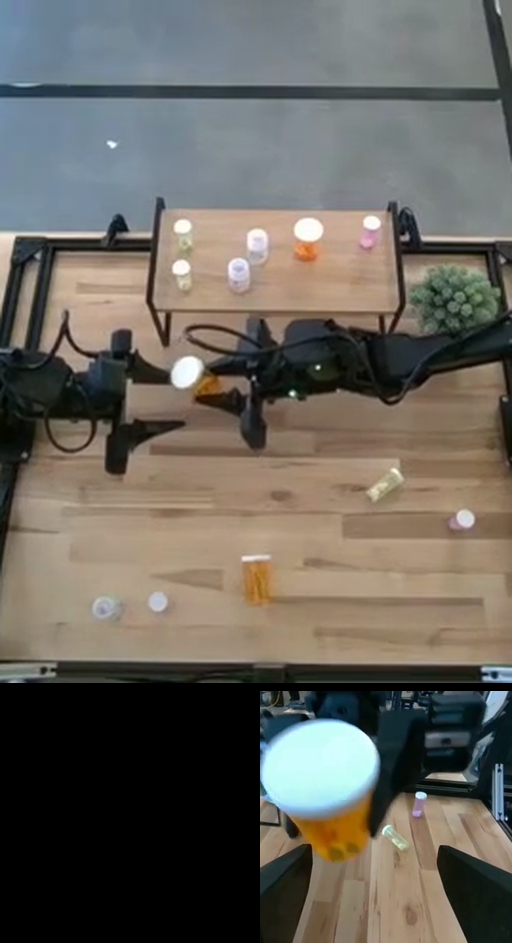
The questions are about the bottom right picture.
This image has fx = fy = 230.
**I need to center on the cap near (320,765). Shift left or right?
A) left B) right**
A)

